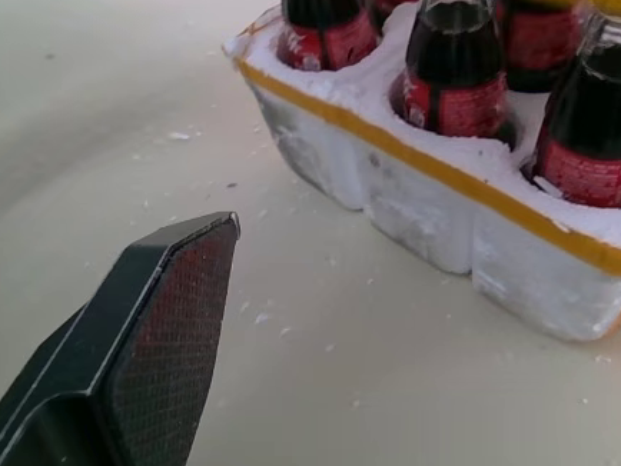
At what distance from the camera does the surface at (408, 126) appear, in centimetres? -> about 25.9 centimetres
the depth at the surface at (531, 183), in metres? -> about 0.240 metres
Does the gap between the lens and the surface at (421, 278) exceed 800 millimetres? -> no
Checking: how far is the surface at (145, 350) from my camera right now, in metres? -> about 0.067 metres
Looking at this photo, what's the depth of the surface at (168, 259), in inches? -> about 3.0 inches
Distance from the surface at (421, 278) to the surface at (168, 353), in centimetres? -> about 26.7 centimetres
